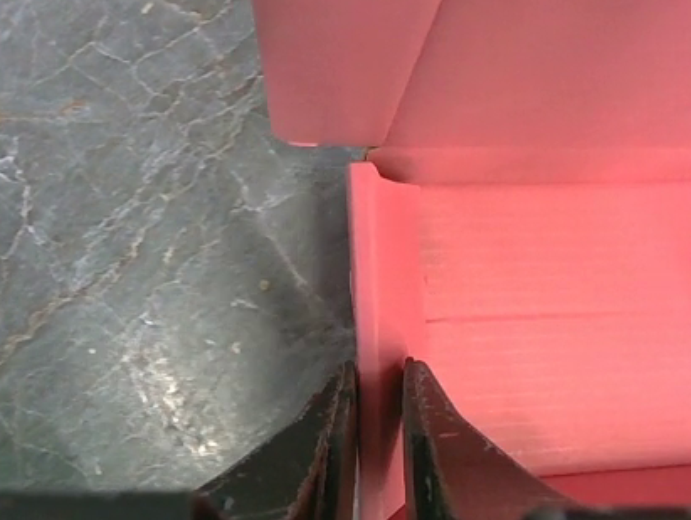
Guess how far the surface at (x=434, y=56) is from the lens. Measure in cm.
From the viewpoint of this photo, the surface at (x=434, y=56) is 10.3 centimetres away.
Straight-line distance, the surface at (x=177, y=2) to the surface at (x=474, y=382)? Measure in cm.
The 3D distance between the surface at (x=177, y=2) and the surface at (x=474, y=382) comes to 11.5 centimetres.
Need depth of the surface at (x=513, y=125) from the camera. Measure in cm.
The depth of the surface at (x=513, y=125) is 12.8 centimetres.
